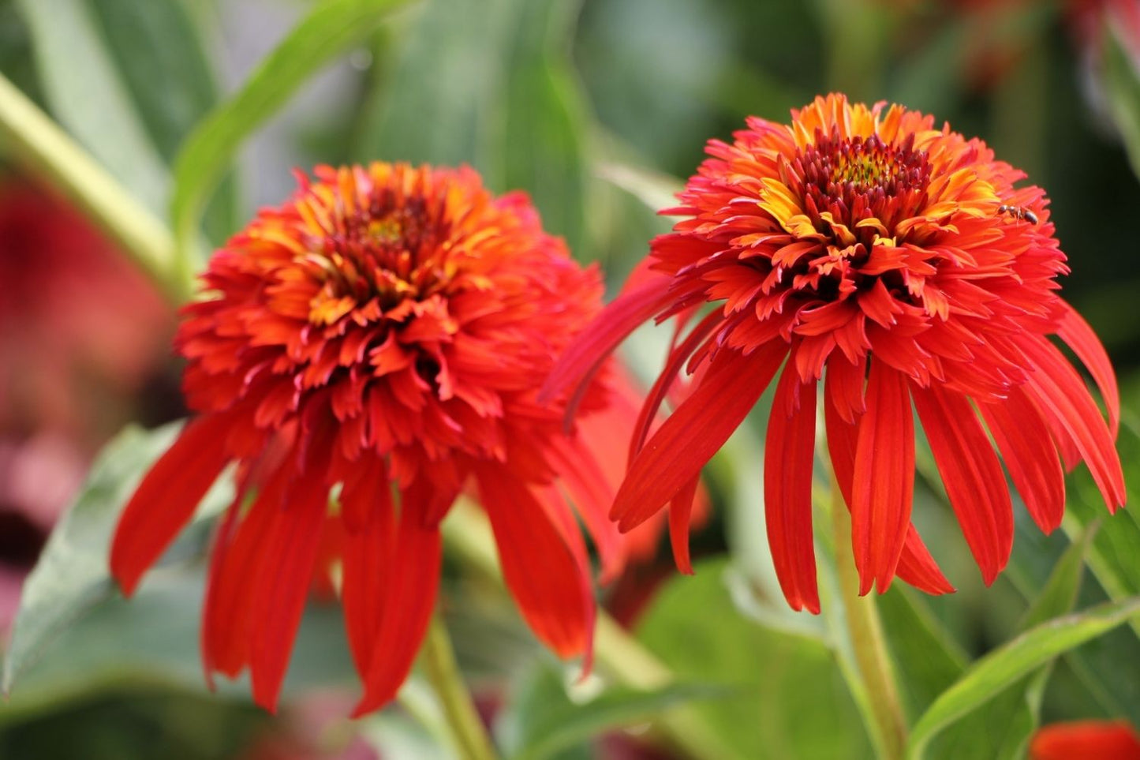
Give me the range from the camera to the orange-centered flower located at 878,332.
1: 15.1 cm 2: 10.7 cm 3: 21.2 cm
-> 3: 21.2 cm
Say the depth of the green stem located at 866,642.
1: 24.0 cm 2: 13.1 cm
-> 1: 24.0 cm
Say the depth of the drooping red petal located at 791,491.
1: 21.4 cm 2: 12.5 cm 3: 7.3 cm 4: 36.8 cm
-> 1: 21.4 cm
how far away is the orange-centered flower located at 878,332 from the green stem located at 866,642
1: 45.3 cm 2: 21.4 cm 3: 10.1 cm 4: 4.8 cm
-> 4: 4.8 cm
What distance separates pixel 407,557 from the camera?
1: 24.5 cm 2: 42.1 cm
-> 1: 24.5 cm
what's the real distance pixel 898,225 to the orange-yellow crown of flower located at 386,314
1: 4.4 cm 2: 6.8 cm
-> 2: 6.8 cm
Estimate how far from the lens the orange-yellow crown of flower located at 386,314 is.
1: 24.5 cm 2: 41.1 cm
-> 1: 24.5 cm
At what distance from the camera does pixel 897,607 appear?
1: 12.0 cm 2: 2.6 cm 3: 5.6 cm 4: 25.9 cm
-> 4: 25.9 cm
